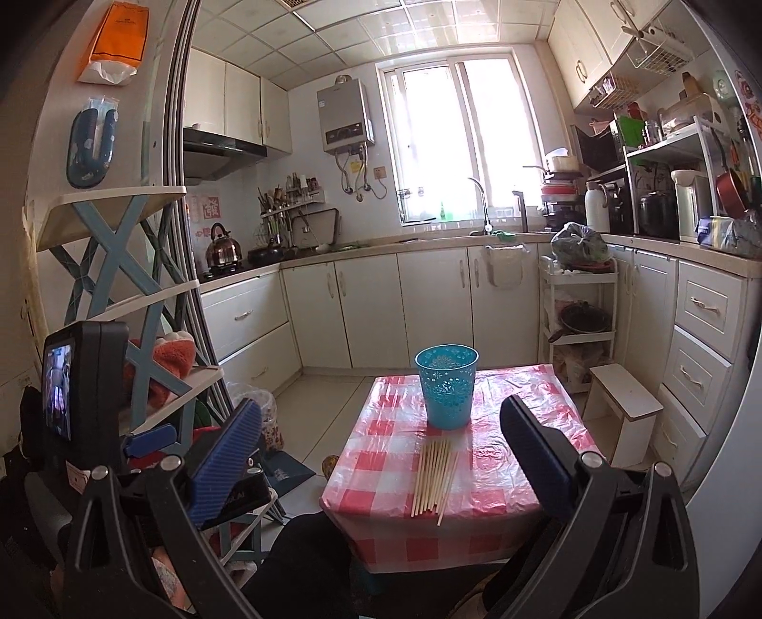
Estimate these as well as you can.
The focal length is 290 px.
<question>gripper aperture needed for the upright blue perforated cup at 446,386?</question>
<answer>~11.1 centimetres</answer>
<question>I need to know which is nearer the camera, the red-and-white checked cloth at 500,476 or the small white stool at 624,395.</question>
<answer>the red-and-white checked cloth</answer>
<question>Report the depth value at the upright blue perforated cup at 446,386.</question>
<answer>~55.9 centimetres</answer>
